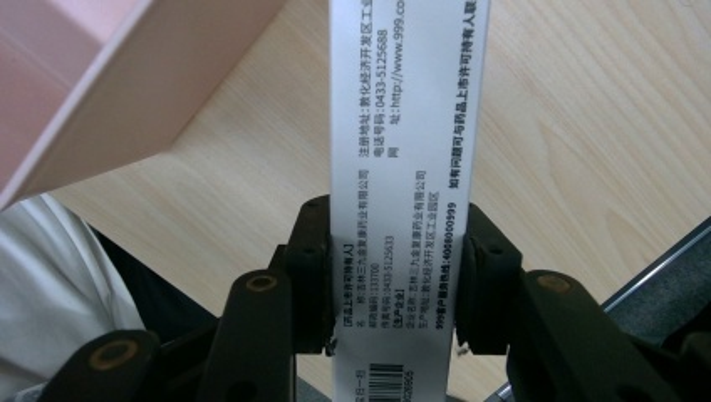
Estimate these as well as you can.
| range to pixel (243, 82) | 227 millimeters |
| pixel (223, 164) observed depth | 242 millimeters |
| depth diff pixel (225, 191) - pixel (96, 139) | 110 millimeters |
| farther from camera (pixel (398, 381) vs pixel (569, 175)) | pixel (569, 175) |
| camera-to-pixel (83, 295) distance | 290 millimeters |
| est. distance pixel (243, 82) to pixel (96, 139) | 108 millimeters |
| est. distance pixel (223, 164) to pixel (398, 381) | 191 millimeters |
